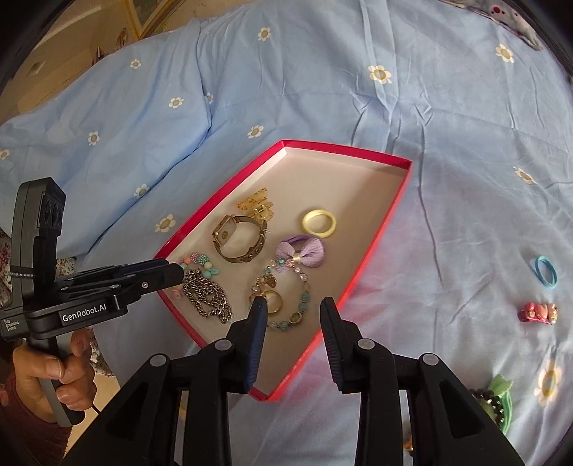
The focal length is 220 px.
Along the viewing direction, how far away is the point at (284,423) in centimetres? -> 12.0 cm
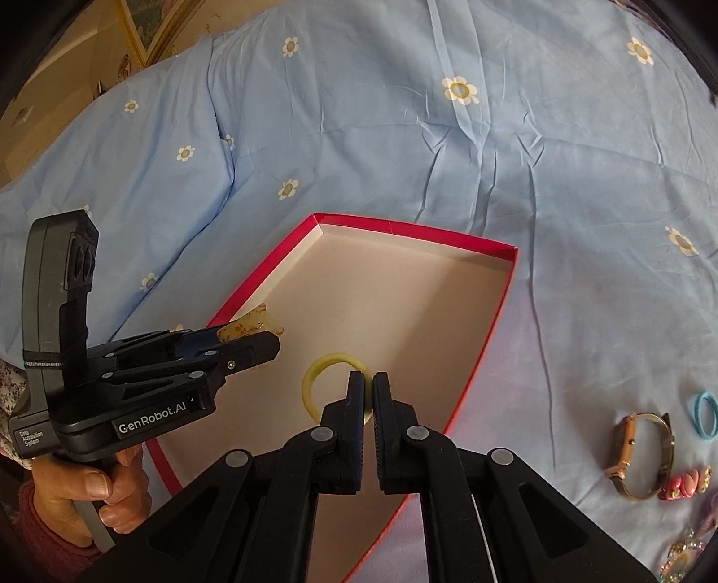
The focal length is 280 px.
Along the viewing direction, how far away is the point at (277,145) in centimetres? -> 45.8 cm
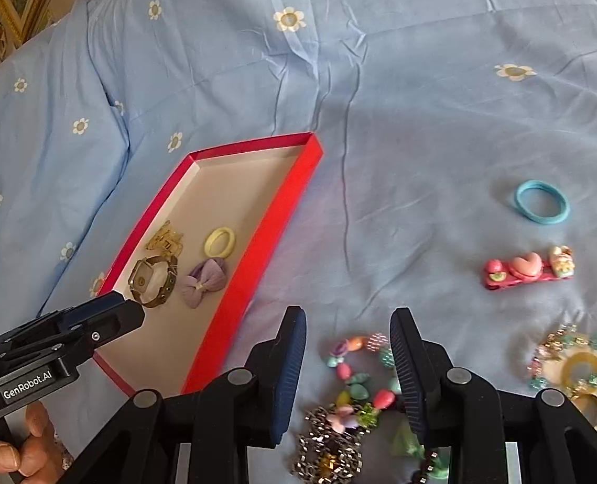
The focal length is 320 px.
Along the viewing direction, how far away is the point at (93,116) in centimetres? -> 67.0 cm
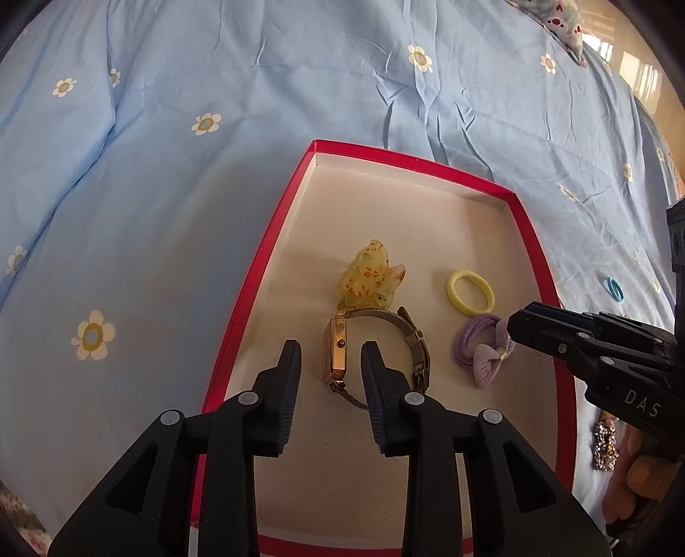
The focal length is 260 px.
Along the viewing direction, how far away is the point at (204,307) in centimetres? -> 16.9 cm
